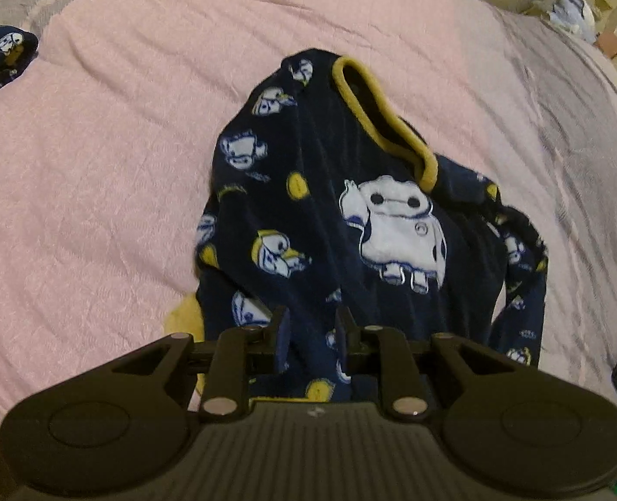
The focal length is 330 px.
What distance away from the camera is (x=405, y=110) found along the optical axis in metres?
0.463

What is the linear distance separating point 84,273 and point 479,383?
341 millimetres

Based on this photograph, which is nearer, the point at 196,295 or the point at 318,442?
the point at 318,442

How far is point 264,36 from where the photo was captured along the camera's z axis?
43.9cm

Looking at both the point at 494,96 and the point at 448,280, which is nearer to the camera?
the point at 448,280

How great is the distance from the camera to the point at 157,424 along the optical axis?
5.5 cm

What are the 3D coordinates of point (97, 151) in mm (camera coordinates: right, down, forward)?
(-256, -117, 321)

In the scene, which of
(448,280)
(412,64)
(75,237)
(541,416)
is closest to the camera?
(541,416)

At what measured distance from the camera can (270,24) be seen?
1.478ft

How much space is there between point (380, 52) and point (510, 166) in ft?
1.042

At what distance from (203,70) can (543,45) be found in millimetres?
963

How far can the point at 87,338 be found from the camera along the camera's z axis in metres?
0.255

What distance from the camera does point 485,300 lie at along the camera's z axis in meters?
0.363

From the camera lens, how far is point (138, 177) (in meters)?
0.324

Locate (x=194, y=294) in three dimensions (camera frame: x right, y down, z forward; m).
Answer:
(-0.108, 0.042, 0.295)

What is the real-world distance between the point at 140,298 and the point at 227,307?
0.303 ft

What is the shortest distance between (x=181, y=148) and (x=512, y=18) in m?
1.099

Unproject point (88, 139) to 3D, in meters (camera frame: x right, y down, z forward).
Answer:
(-0.276, -0.135, 0.321)

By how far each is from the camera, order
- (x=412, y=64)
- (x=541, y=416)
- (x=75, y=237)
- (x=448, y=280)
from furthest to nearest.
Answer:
(x=412, y=64) → (x=448, y=280) → (x=75, y=237) → (x=541, y=416)

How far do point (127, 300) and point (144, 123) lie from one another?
21.9cm

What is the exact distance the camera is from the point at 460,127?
1.621ft

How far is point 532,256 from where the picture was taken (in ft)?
1.288
